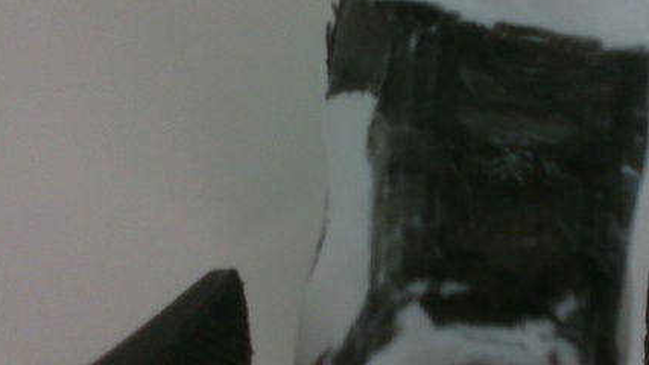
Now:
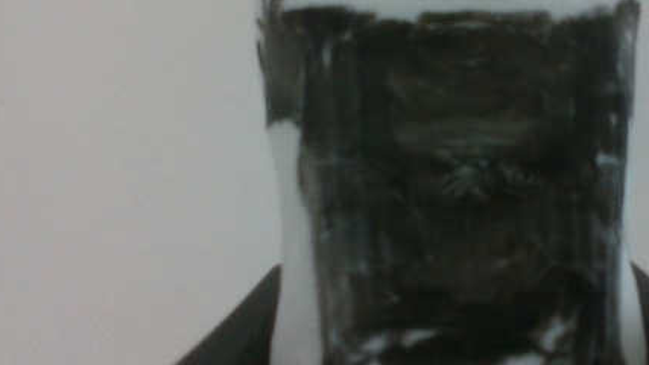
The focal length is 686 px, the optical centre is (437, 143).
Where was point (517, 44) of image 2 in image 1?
moved
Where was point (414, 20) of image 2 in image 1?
moved
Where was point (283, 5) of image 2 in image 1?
moved
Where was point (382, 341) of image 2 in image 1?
moved
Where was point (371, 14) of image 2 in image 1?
moved
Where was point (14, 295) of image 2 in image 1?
out of view
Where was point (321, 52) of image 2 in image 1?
moved
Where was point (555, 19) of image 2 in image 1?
moved
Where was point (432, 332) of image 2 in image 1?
moved
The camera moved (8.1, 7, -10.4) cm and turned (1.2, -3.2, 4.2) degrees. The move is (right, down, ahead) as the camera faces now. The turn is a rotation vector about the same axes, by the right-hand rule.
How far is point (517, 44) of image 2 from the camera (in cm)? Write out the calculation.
Same point in image 1: it moved, so can't triangulate
Estimated depth ≈ 7.9 cm
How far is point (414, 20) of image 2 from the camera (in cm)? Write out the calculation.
Same point in image 1: it moved, so can't triangulate
Estimated depth ≈ 7.8 cm
